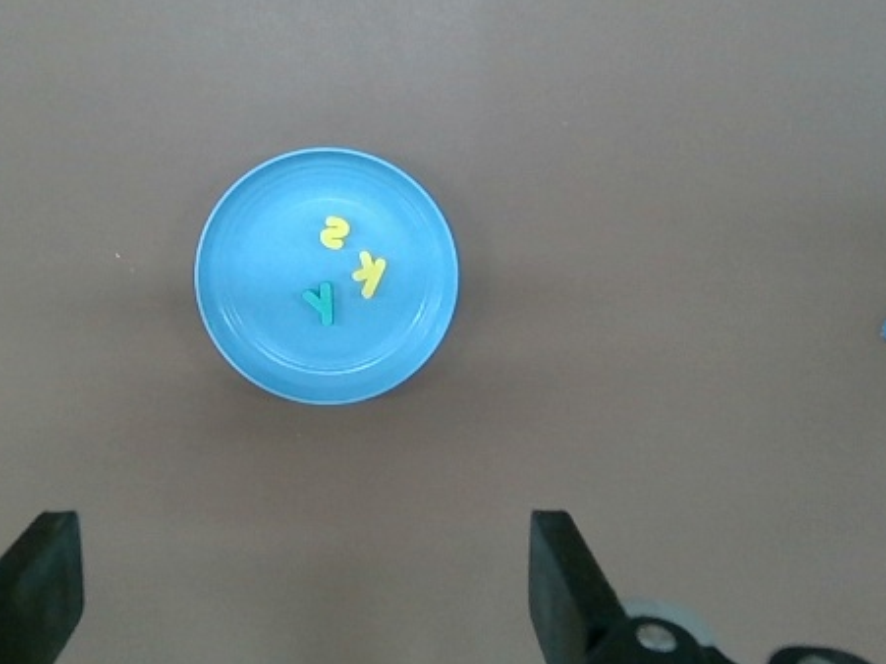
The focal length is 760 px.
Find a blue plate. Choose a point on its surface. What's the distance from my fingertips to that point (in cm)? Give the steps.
Where the fingertips would meet: at (308, 528), depth ≈ 16.4 cm
Blue plate: at (317, 321), depth ≈ 59.6 cm
Ahead = object depth - fingertip depth = 59.6 - 16.4 = 43.2 cm
Right of the fingertips ≈ -2.0 cm
Down from the fingertips ≈ 0.1 cm
Straight-line distance = sqrt(ahead^2 + right^2 + down^2) = sqrt(43.2^2 + (-2.0)^2 + 0.1^2) = 43.2 cm
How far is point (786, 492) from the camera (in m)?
0.631
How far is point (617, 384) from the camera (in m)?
0.615
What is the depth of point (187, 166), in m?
0.584
